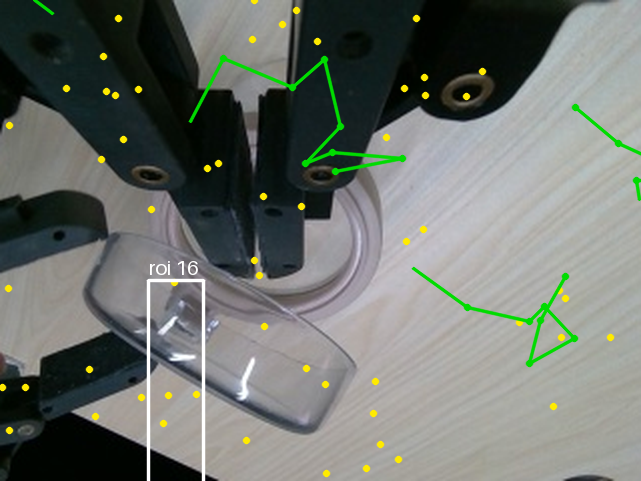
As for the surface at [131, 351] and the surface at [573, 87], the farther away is the surface at [573, 87].
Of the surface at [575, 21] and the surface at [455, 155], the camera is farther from the surface at [455, 155].
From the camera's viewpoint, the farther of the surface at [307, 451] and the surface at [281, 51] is the surface at [307, 451].
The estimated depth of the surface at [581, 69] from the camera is 19.7 cm.
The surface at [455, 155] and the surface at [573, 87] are 5.7 cm apart.
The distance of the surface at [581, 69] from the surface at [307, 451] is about 36.1 cm.
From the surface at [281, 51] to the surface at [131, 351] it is 14.6 cm.
